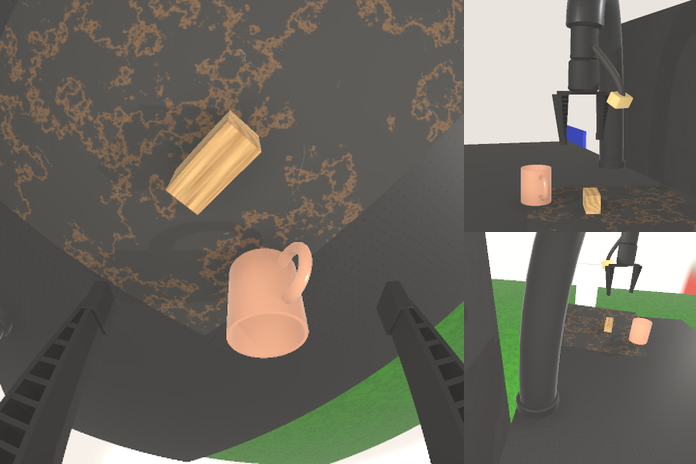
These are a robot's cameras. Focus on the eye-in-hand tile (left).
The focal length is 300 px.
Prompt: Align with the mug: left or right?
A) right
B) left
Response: A

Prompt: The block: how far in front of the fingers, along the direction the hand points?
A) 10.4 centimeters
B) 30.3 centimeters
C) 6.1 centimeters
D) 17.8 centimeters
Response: A

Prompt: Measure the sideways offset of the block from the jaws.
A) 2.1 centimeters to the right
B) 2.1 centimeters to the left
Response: B

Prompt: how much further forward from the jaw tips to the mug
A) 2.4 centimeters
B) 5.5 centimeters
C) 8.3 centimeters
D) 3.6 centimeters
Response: C

